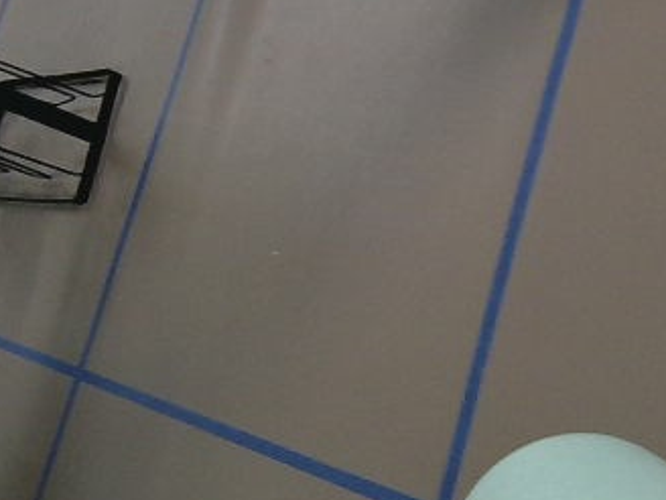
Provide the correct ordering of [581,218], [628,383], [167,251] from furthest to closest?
[167,251]
[581,218]
[628,383]

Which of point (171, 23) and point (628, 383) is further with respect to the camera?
point (171, 23)

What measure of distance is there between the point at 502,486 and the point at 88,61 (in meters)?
0.731

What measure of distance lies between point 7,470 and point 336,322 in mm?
334

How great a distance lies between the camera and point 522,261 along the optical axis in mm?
513

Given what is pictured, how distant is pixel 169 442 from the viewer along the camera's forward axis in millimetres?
645

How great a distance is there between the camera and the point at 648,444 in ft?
1.461

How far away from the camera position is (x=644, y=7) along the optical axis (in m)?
0.507

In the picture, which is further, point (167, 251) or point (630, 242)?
point (167, 251)

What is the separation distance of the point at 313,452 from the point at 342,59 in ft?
0.861

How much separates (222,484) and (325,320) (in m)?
0.126

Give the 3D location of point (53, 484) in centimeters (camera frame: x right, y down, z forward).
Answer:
(-20.7, 17.4, 71.2)

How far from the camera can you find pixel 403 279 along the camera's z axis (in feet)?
1.837

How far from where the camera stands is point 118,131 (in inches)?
30.78

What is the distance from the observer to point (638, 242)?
47.4 cm

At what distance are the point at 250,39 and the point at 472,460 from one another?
366 mm

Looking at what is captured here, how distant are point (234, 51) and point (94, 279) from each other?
0.687 ft

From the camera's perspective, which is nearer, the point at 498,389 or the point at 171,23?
the point at 498,389

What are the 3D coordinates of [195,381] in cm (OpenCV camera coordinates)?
(-9.3, 8.9, 64.4)

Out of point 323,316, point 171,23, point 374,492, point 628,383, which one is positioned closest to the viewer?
point 628,383

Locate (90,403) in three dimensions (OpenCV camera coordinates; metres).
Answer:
(-0.180, 0.114, 0.709)

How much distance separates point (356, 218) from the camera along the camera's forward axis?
0.595 m

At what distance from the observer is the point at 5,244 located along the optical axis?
846mm
